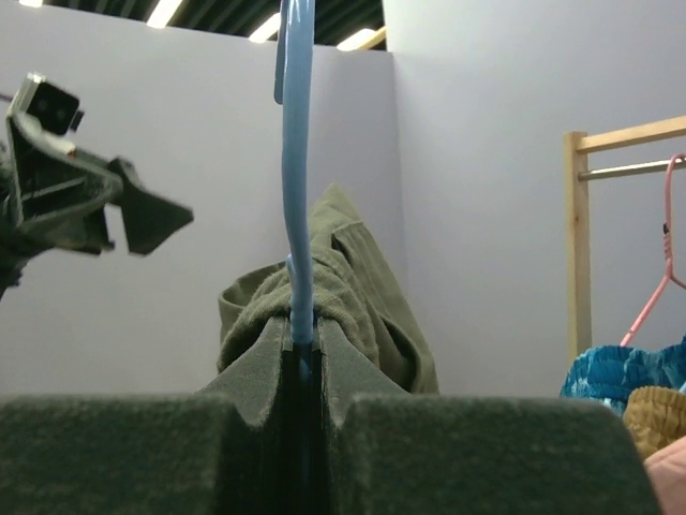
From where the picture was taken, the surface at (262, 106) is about 914 mm away.
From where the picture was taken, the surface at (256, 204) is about 908 mm away.
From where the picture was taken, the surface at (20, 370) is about 682 mm away.
